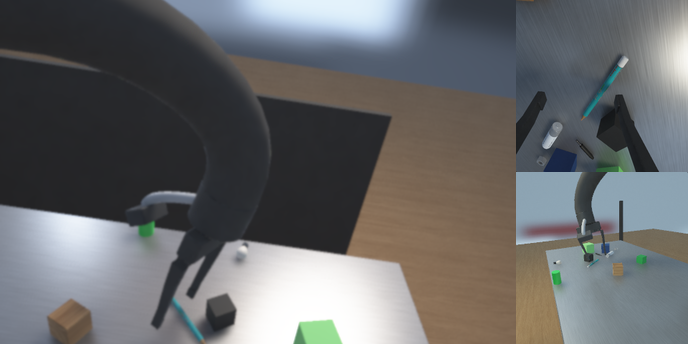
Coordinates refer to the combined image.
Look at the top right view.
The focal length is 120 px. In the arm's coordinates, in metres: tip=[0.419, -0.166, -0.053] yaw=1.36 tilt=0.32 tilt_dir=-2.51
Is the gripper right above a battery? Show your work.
Battery: pixel (552, 135)
Spot straight below the gripper: (588, 83)
Gap right in the picture ≈ -0.054 m
Gap up in the picture ≈ -0.096 m
Picture right, in the arm's axes = (cos(yaw), sin(yaw)) = (cos(1.36), sin(1.36)) = (0.209, 0.978)
Picture up, in the arm's axes = (-sin(yaw), cos(yaw)) = (-0.978, 0.209)
Move = gap right × picture right + gap up × picture up = -0.054 × (0.209, 0.978) + (-0.096) × (-0.978, 0.209) = (0.083, -0.073) m
Target = tip + move = (0.419, -0.166) + (0.083, -0.073) = (0.502, -0.239) m
Length of the move = √(0.083² + (-0.073)²) = 0.111 m
Lined up (within 0.02 m)? 0.111 ≥ 0.02, so no
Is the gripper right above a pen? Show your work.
Pen: pixel (605, 85)
Spot straight below the gripper: (588, 83)
Gap right in the picture ≈ 0.023 m
Gap up in the picture ≈ 0.005 m
Picture right, in the arm's axes = (cos(yaw), sin(yaw)) = (cos(1.36), sin(1.36)) = (0.209, 0.978)
Picture up, in the arm's axes = (-sin(yaw), cos(yaw)) = (-0.978, 0.209)
Move = gap right × picture right + gap up × picture up = 0.023 × (0.209, 0.978) + 0.005 × (-0.978, 0.209) = (0.000, 0.024) m
Target = tip + move = (0.419, -0.166) + (0.000, 0.024) = (0.419, -0.142) m
Length of the move = √(0.000² + 0.024²) = 0.024 m
Lined up (within 0.02 m)? 0.024 ≥ 0.02, so no
